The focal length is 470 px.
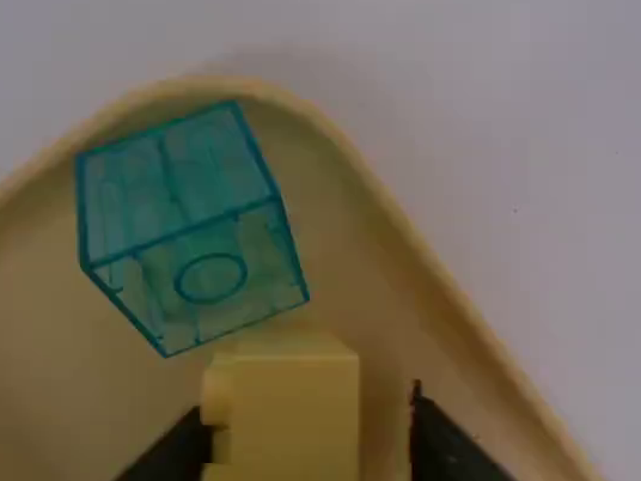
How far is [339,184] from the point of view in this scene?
4.01 inches

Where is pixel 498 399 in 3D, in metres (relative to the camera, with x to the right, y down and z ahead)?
(0.040, 0.036, 0.105)

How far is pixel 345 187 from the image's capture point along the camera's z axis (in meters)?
0.102

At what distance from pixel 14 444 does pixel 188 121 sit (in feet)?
0.247

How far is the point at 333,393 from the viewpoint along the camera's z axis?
70 millimetres

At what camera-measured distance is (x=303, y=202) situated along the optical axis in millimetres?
102

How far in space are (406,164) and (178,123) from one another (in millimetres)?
51

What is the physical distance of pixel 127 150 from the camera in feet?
0.284

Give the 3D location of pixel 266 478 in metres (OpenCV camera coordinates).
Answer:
(-0.008, 0.036, 0.069)

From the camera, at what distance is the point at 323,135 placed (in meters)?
0.098

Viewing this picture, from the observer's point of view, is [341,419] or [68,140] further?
[68,140]

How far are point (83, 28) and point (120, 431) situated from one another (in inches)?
3.48

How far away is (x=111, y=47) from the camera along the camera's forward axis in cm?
10.4

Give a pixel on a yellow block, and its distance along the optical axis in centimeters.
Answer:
[293, 445], 6.9 centimeters

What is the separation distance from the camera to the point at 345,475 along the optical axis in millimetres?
70

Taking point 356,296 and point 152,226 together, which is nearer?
point 152,226

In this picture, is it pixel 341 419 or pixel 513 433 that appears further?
pixel 513 433

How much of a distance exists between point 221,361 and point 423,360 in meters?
0.050

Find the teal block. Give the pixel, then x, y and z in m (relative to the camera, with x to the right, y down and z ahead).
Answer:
(176, 212), at (-0.023, -0.005, 0.076)
